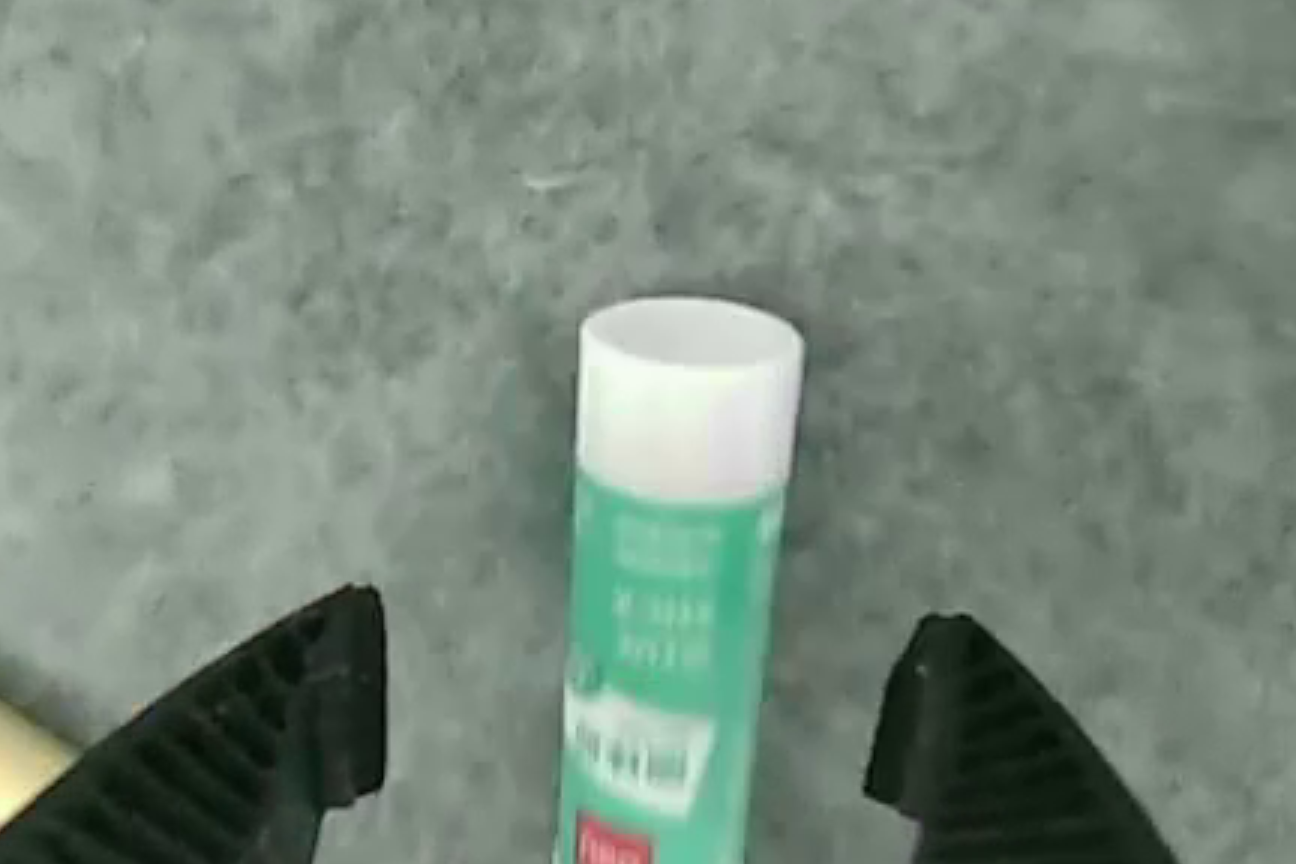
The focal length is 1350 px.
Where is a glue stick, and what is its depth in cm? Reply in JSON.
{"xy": [691, 382], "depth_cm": 11.9}
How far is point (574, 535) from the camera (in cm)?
13.2
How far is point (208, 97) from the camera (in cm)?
12.7
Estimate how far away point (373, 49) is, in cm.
12.6
